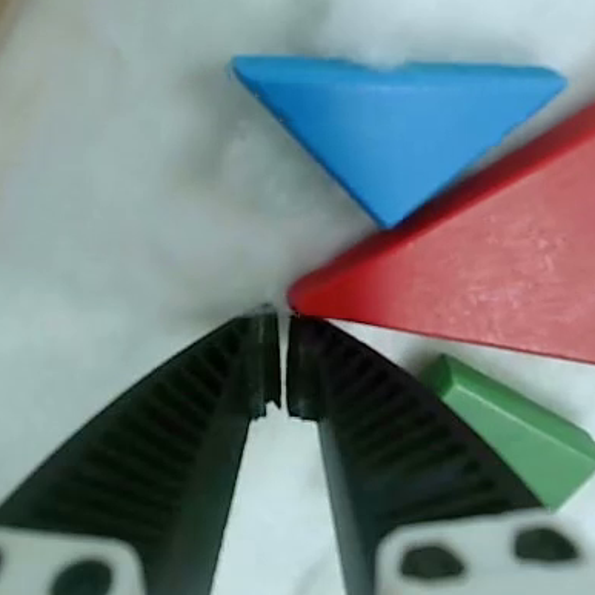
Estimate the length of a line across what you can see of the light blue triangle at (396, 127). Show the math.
Physical size ≈ 2.4 cm
Edges: (393, 227), (399, 67)
Apparent size = √((399 − 393)² + (227 − 67)²) = 160 px
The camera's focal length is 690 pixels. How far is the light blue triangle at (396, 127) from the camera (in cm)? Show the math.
Depth = focal length × physical size / apparent size = 690 × 2.4 / 160 = 10.3 cm
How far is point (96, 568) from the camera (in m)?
0.069
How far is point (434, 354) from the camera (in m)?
0.127
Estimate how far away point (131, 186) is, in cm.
11.3
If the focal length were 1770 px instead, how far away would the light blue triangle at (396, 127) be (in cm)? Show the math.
Depth = focal length × physical size / apparent size = 1770 × 2.4 / 160 = 26.6 cm
